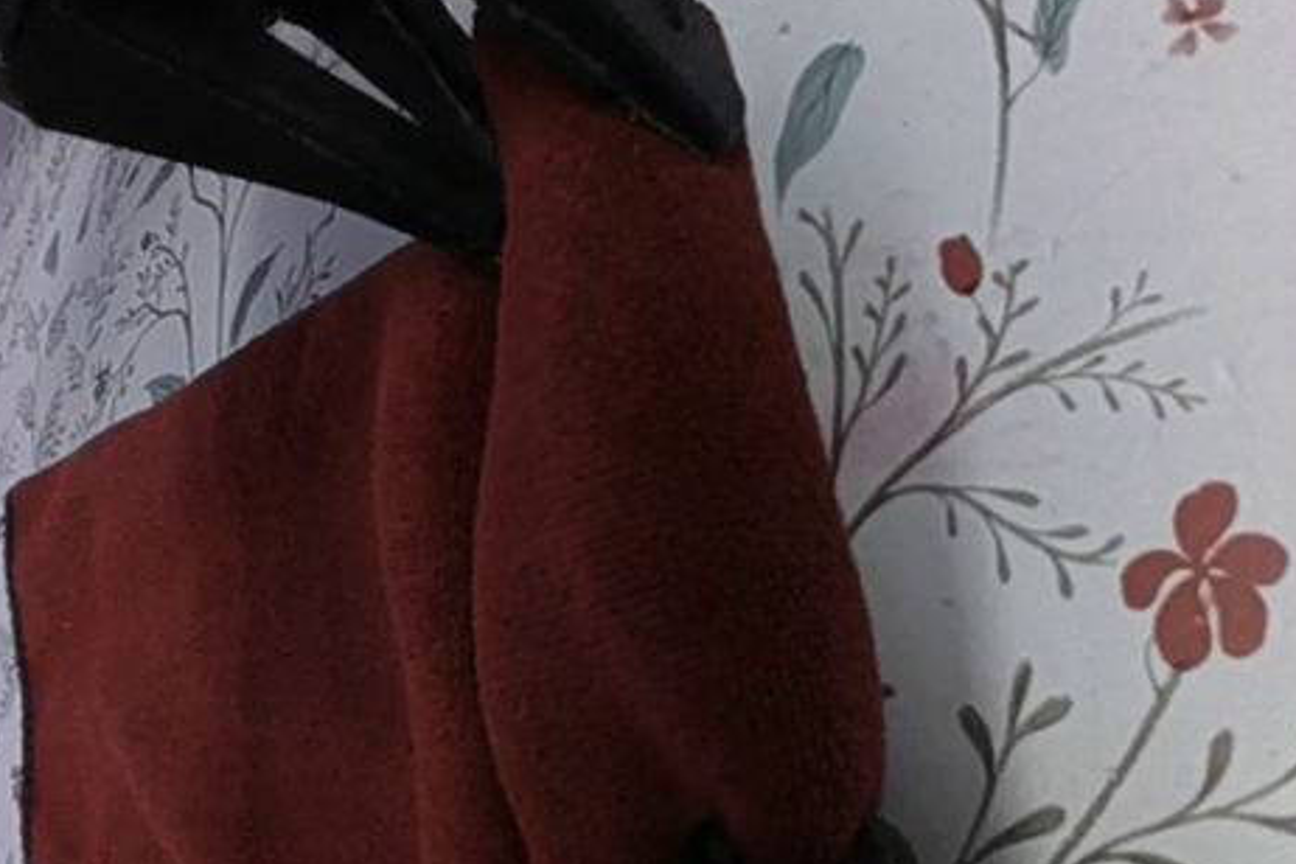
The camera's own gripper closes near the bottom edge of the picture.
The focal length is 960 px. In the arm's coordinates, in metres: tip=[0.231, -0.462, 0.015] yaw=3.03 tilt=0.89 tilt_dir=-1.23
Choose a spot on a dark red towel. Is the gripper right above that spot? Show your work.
Dark red towel: pixel (601, 590)
Spot straight below the gripper: (832, 842)
Offset right in the picture ≈ -0.009 m
Offset up in the picture ≈ 0.028 m
Picture right, in the arm's axes = (cos(yaw), sin(yaw)) = (cos(3.03), sin(3.03)) = (-0.994, 0.111)
Picture up, in the arm's axes = (-sin(yaw), cos(yaw)) = (-0.111, -0.994)
Move = offset right × picture right + offset up × picture up = -0.009 × (-0.994, 0.111) + 0.028 × (-0.111, -0.994) = (0.006, -0.029) m
New position = tip + move = (0.231, -0.462) + (0.006, -0.029) = (0.237, -0.491) m
Length of the move = √(0.006² + (-0.029)²) = 0.030 m
Lined up (within 0.02 m)? 0.030 ≥ 0.02, so no
